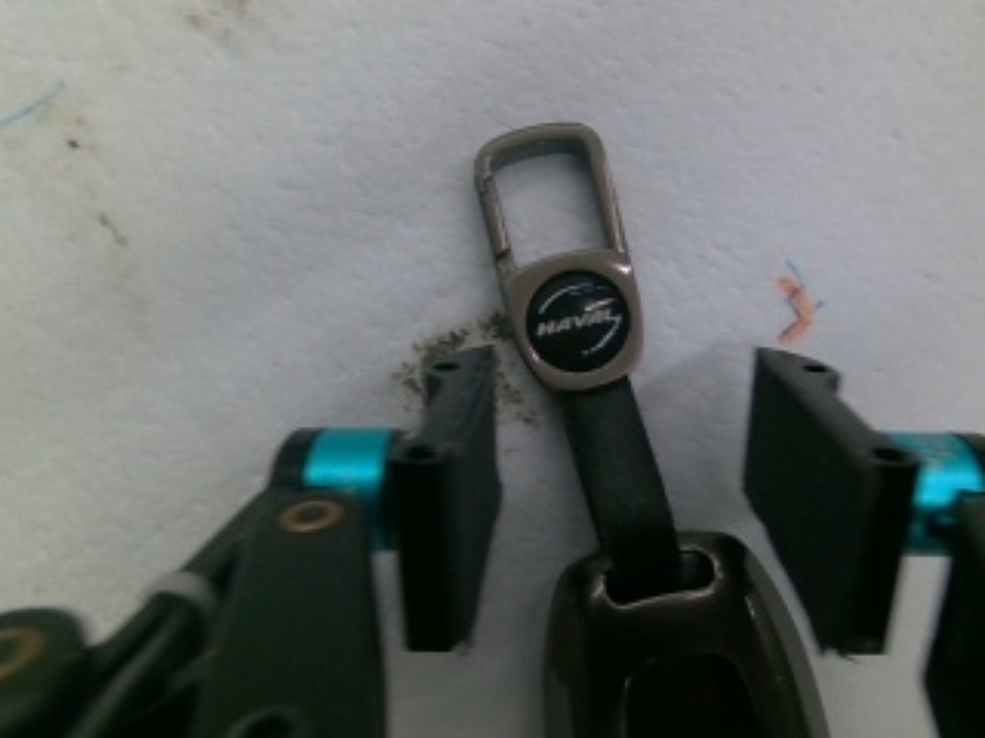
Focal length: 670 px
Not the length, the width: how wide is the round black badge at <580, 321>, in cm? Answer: It's about 1.6 centimetres across.
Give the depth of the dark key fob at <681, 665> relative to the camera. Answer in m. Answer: I'd estimate 0.092 metres.
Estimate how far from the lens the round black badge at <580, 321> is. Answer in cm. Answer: Estimated at 10.3 centimetres.
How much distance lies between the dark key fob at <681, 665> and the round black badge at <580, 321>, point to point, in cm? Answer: I get 5.2 centimetres.
